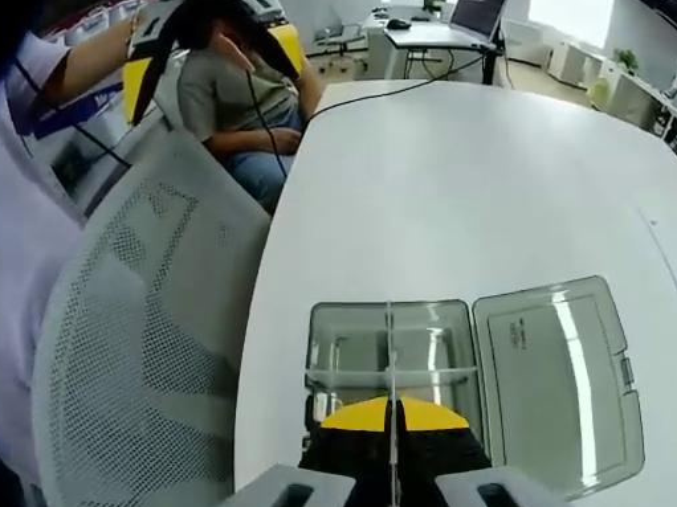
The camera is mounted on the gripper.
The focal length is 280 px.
- Depth reading at the white tabletop near column 496, row 191? Use millimeters.
- about 313 mm
- Say the depth of point column 408, row 236. Use millimeters.
- about 289 mm
- the camera and point column 216, row 115 less than 1800 mm apart? Reply YES or NO.
- YES
- How far off is point column 557, row 219 from whoever took this picture? Use millimeters.
- about 272 mm
